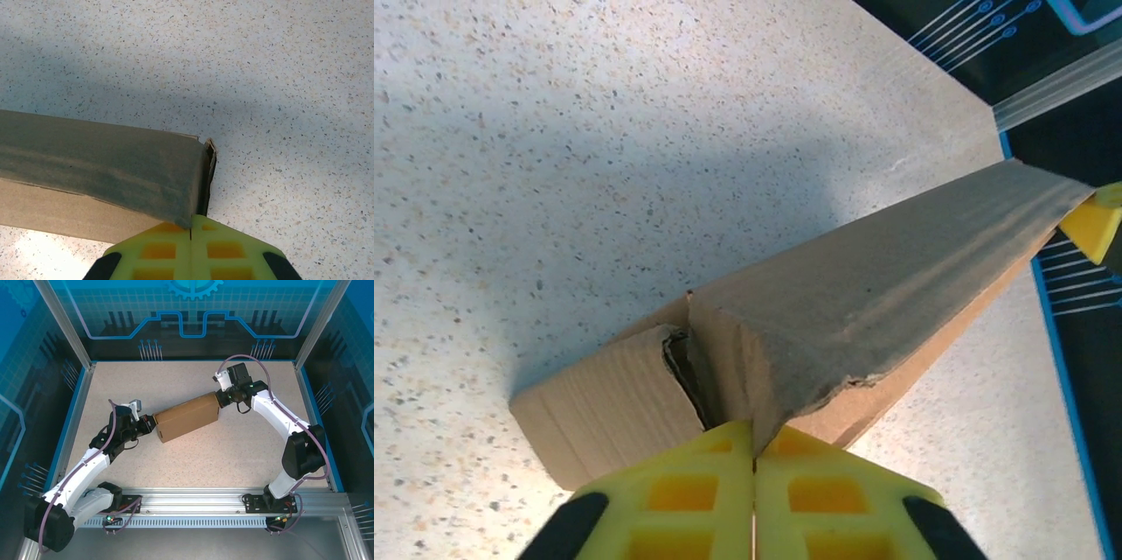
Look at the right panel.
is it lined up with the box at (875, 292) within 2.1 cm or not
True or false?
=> false
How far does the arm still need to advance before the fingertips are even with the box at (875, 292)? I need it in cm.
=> Still 3.2 cm.
